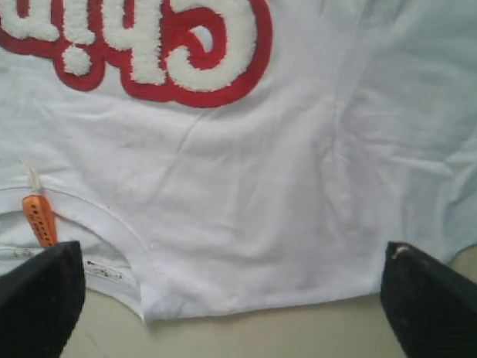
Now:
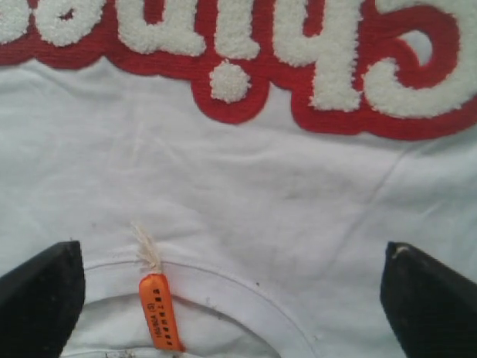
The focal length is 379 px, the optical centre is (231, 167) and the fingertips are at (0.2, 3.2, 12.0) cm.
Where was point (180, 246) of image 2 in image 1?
[55, 178]
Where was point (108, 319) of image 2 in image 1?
[15, 227]
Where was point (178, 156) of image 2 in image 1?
[48, 113]
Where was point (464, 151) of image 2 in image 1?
[239, 117]
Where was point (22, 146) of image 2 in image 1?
out of view
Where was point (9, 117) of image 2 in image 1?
out of view
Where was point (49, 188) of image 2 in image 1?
out of view
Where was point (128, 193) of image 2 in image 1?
[18, 139]
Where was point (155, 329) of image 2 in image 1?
[38, 233]
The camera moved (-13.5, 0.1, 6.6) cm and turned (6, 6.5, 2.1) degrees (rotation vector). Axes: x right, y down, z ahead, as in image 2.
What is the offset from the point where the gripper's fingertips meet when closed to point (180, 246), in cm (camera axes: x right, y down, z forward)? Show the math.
In image 1: (55, 178)
Lens distortion: small
With the camera's turn undone = (55, 178) rotated by (-6, -6.5, -2.1) degrees = (-1, 228)
Disparity in x = -1 − 180 = -181 px
Pixels from centre = -1 − 231 = -232 px
Depth = (focal length × move right − pixels from centre × move ahead) / disparity = (379 × (-13.5) − (-232) × 6.6) / (-181) = (-5116.5 − (-1531.2)) / (-181) = -3585.3 / (-181) = 19.8 cm
Right of the camera = (x − centre x) × depth / focal length = (180 − 231) × 19.8 / 379 = -2.7 cm
Down from the camera = (y − centre y) × depth / focal length = (246 − 167) × 19.8 / 379 = 4.1 cm
Offset = (right, down, depth) − fingertips = (-2.7, 4.1, 19.8) − (0.2, 3.2, 12.0) = (-2.9, 0.9, 7.8) cm
Between the fingers? no
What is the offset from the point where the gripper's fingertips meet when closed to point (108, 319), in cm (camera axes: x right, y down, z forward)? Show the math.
In image 1: (15, 227)
Lens distortion: small
With the camera's turn undone = (15, 227) rotated by (-6, -6.5, -2.1) degrees = (-49, 285)
Disparity in x = -49 − 108 = -157 px
Pixels from centre = -49 − 231 = -280 px
Depth = (focal length × move right − pixels from centre × move ahead) / disparity = (379 × (-13.5) − (-280) × 6.6) / (-157) = (-5116.5 − (-1848)) / (-157) = -3268.5 / (-157) = 20.8 cm
Right of the camera ≈ -6.7 cm
Down from the camera ≈ 8.2 cm
Offset = (right, down, depth) − fingertips = (-6.7, 8.2, 20.8) − (0.2, 3.2, 12.0) = (-6.9, 5.0, 8.8) cm
Between the fingers? no
